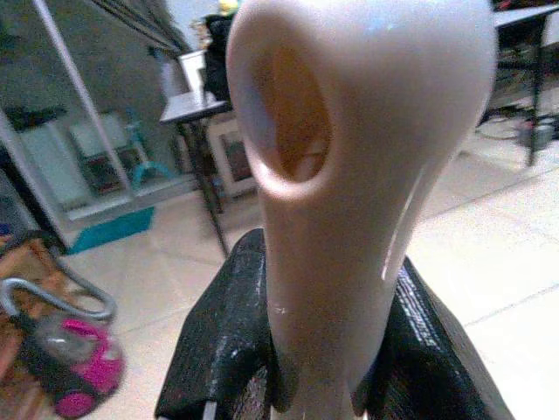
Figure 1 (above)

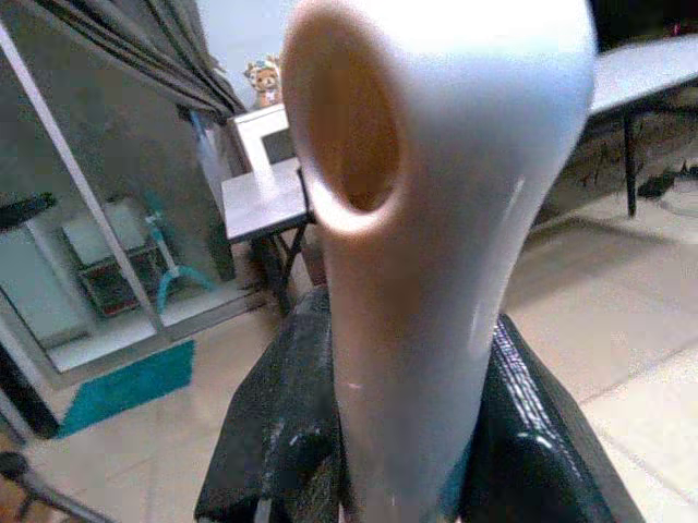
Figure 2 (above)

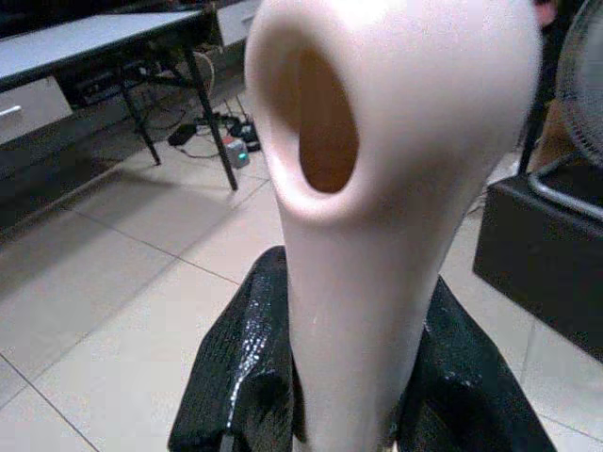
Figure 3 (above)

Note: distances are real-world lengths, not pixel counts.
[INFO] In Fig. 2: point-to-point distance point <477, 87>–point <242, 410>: 5.1 centimeters.
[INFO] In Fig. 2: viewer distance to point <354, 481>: 6.5 centimeters.
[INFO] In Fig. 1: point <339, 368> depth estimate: 5.9 centimeters.
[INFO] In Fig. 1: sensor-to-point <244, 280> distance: 6.4 centimeters.
